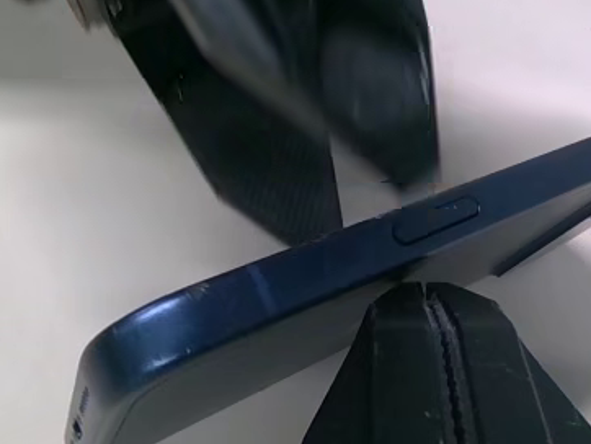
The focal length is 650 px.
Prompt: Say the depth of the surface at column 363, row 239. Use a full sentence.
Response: The distance between the lens and the surface at column 363, row 239 is 3.4 inches.

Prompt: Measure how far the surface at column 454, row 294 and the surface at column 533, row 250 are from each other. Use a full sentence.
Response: The distance of the surface at column 454, row 294 from the surface at column 533, row 250 is about 2.8 inches.

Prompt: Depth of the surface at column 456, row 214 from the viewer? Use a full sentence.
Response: In this image, the depth of the surface at column 456, row 214 is roughly 3.6 inches.

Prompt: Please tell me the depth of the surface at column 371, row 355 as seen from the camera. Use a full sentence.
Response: The depth at the surface at column 371, row 355 is 2.8 inches.

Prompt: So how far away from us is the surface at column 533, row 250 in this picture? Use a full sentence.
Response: Measured from the camera, the surface at column 533, row 250 is 5.7 inches away.

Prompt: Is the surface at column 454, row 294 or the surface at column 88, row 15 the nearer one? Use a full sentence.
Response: Between the surface at column 454, row 294 and the surface at column 88, row 15, the one more in the foreground is the surface at column 454, row 294.

